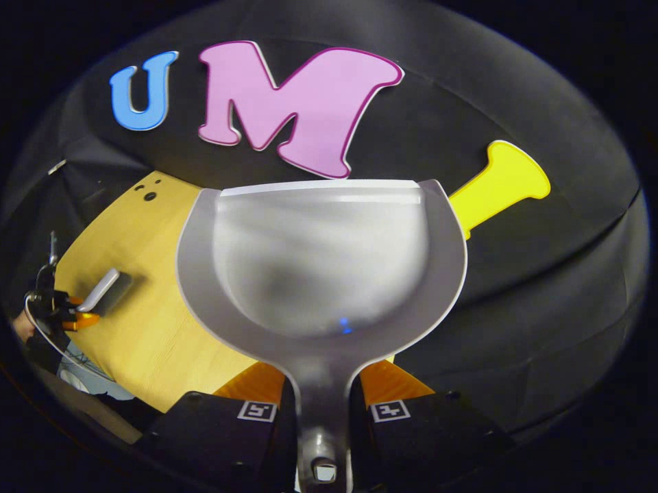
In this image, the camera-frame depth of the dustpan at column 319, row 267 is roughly 16.6 cm.
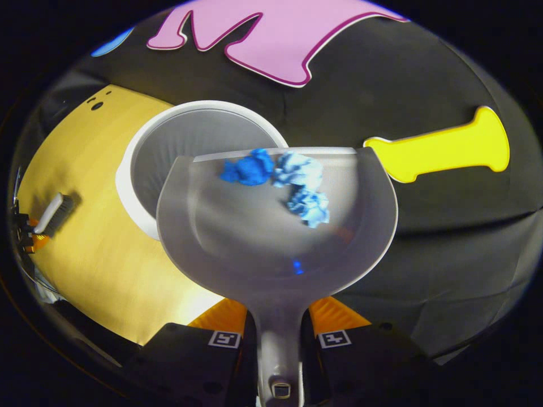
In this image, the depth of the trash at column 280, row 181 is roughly 18.2 cm.
